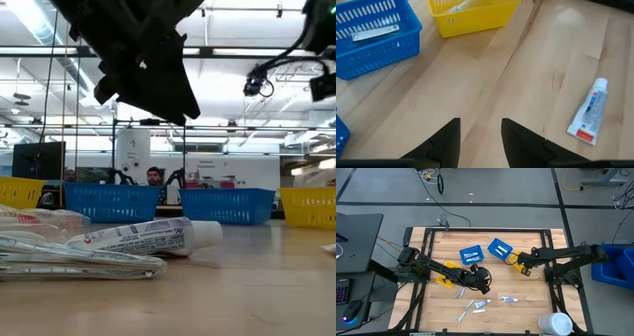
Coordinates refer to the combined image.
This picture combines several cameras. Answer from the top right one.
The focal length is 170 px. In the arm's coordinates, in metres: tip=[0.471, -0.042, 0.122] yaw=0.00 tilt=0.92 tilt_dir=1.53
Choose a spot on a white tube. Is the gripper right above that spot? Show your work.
White tube: pixel (589, 113)
Where the gripper would land: (469, 165)
Error right in the picture ~ 0.166 m
Error up in the picture ~ 0.066 m
Picture right, in the arm's axes = (cos(yaw), sin(yaw)) = (cos(0.00), sin(0.00)) = (1.000, 0.000)
Picture up, in the arm's axes = (-sin(yaw), cos(yaw)) = (0.000, 1.000)
Move = error right * picture right + error up * picture up = 0.166 * (1.000, 0.000) + 0.066 * (0.000, 1.000) = (0.166, 0.066) m
Goal = tip + move = (0.471, -0.042) + (0.166, 0.066) = (0.637, 0.024) m
Distance to move = sqrt(0.166**2 + 0.066**2) = 0.179 m
Lined up (within 0.02 m)? 0.179 >= 0.02, so no
